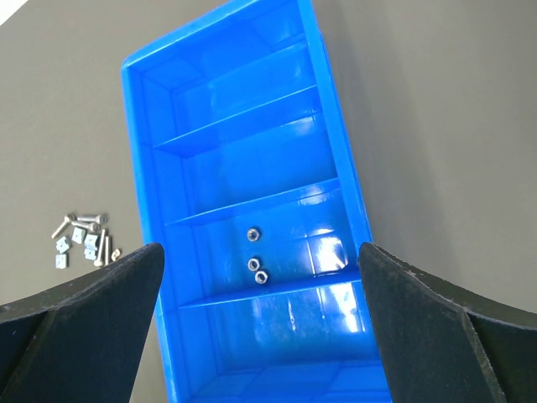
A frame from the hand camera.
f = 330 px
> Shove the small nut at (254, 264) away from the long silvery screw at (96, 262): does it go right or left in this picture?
right
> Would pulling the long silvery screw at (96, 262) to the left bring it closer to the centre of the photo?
no
